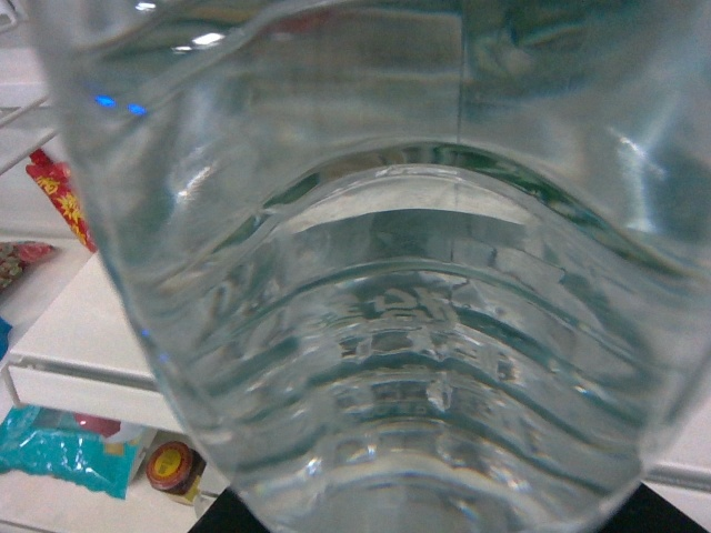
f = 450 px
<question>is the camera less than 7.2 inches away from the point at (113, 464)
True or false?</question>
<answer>False.</answer>
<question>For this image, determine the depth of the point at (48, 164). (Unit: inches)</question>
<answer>~24.5 inches.</answer>
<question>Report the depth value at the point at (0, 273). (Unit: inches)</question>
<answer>~25.9 inches.</answer>
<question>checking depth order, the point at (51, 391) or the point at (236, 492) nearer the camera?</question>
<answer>The point at (236, 492).</answer>
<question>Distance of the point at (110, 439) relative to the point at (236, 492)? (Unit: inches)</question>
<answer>~18.7 inches.</answer>
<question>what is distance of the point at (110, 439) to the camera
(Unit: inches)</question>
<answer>~18.3 inches.</answer>
